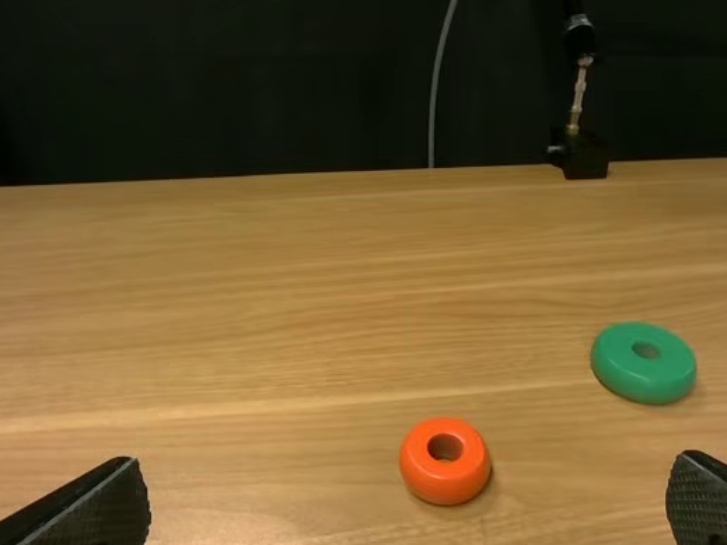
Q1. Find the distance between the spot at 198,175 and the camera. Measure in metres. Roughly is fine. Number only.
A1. 0.71

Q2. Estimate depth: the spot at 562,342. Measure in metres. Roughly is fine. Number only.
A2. 0.35

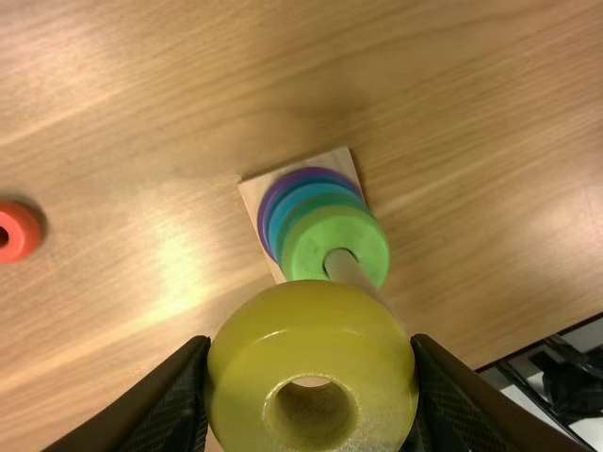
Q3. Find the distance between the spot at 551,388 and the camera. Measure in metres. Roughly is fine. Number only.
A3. 0.36

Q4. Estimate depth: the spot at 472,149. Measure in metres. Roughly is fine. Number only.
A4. 0.30

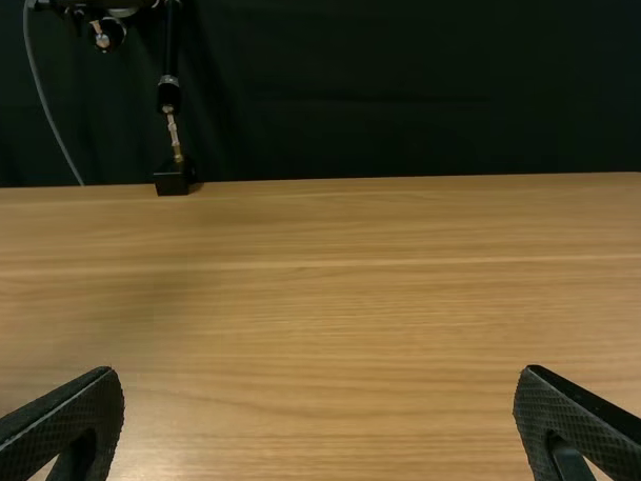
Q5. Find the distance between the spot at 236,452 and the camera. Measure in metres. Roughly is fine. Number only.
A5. 0.25

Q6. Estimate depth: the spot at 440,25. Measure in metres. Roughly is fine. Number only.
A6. 0.61

